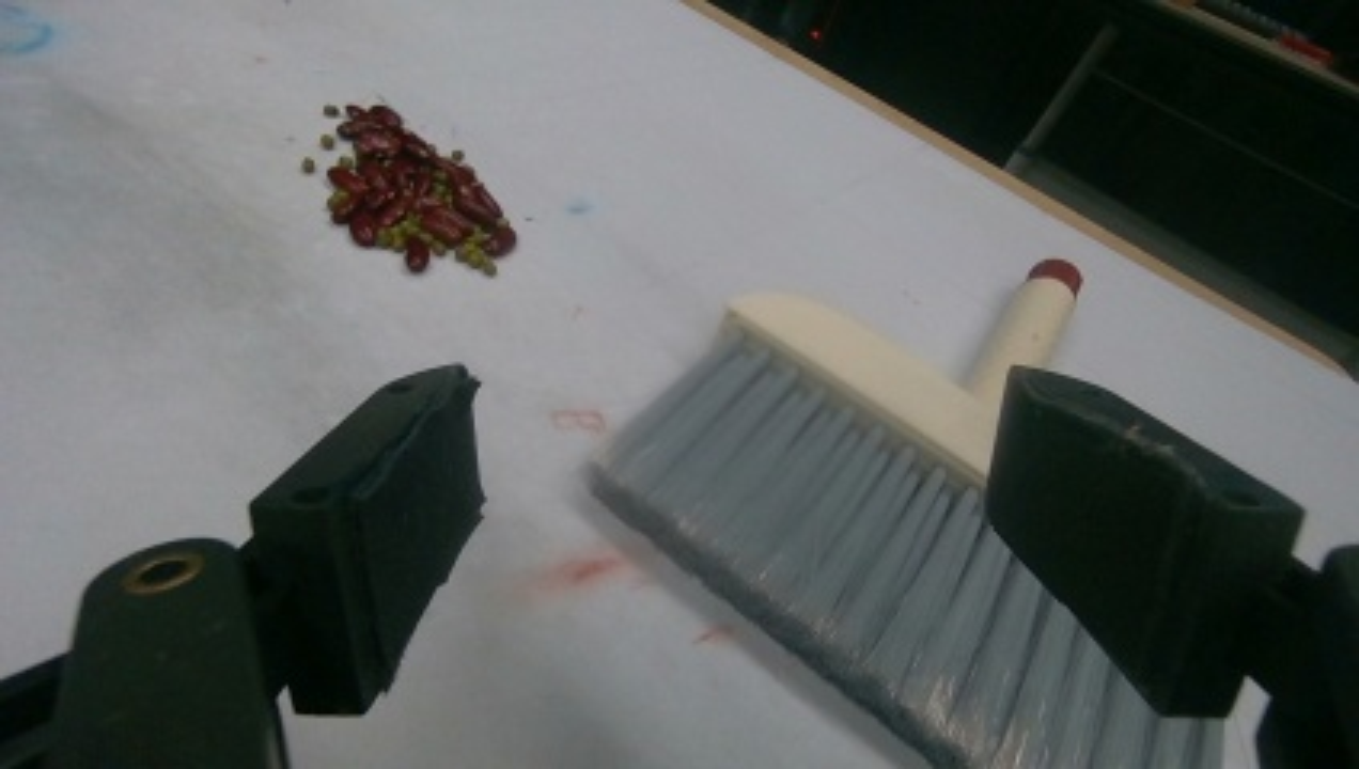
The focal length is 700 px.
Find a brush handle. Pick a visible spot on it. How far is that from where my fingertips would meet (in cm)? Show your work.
Where the fingertips would meet: pixel (733, 424), depth ≈ 11.2 cm
Brush handle: pixel (1027, 334), depth ≈ 26.8 cm
Ahead = object depth - fingertip depth = 26.8 - 11.2 = 15.6 cm
Right of the fingertips ≈ 12.6 cm
Down from the fingertips ≈ -2.6 cm
Distance = sqrt(ahead^2 + right^2 + down^2) = sqrt(15.6^2 + 12.6^2 + (-2.6)^2) = 20.2 cm
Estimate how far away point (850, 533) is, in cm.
17.2
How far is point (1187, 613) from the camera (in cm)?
6.7
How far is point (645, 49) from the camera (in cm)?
40.1
